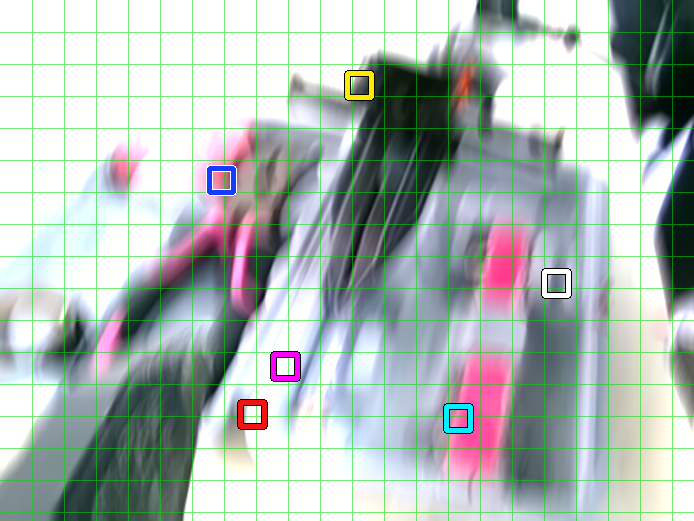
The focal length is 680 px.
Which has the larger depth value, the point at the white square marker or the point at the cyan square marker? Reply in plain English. As for the point at the white square marker and the point at the cyan square marker, the farther away is the point at the white square marker.
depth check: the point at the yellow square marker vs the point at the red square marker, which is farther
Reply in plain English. Between the point at the red square marker and the point at the yellow square marker, the one that lies farther from the camera is the point at the yellow square marker.
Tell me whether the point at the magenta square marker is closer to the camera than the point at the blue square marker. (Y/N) Y.
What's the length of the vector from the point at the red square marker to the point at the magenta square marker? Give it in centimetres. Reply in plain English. The distance from the point at the red square marker to the point at the magenta square marker is 2.3 cm.
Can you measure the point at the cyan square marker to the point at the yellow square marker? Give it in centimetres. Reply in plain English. From the point at the cyan square marker to the point at the yellow square marker it is 13.1 cm.
